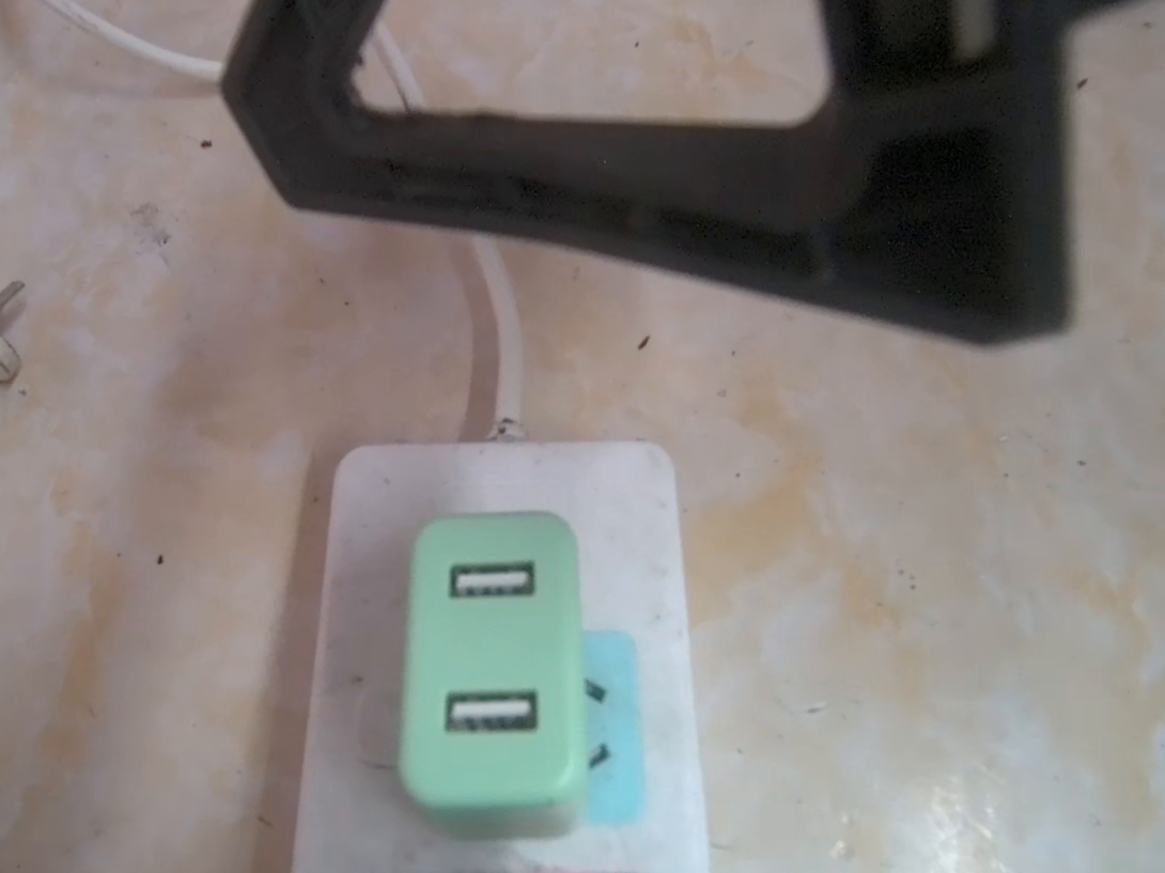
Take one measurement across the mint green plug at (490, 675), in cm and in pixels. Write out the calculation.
True size ≈ 2.5 cm
Edges: (404, 675), (583, 675)
Apparent size = 583 - 404 = 179 px
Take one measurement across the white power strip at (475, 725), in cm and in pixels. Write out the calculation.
True size ≈ 7.6 cm
Edges: (308, 731), (695, 718)
Apparent size = √((695 - 308)² + (731 - 718)²) = 387 px
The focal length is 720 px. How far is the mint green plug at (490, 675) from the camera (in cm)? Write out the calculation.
Distance from the camera = focal length × true size / apparent size = 720 × 2.5 / 179 = 10.1 cm
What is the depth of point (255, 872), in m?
0.16
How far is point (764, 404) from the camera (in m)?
0.20
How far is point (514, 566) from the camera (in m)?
0.11
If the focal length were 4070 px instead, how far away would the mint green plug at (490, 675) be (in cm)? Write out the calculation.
Distance from the camera = focal length × true size / apparent size = 4070 × 2.5 / 179 = 56.8 cm
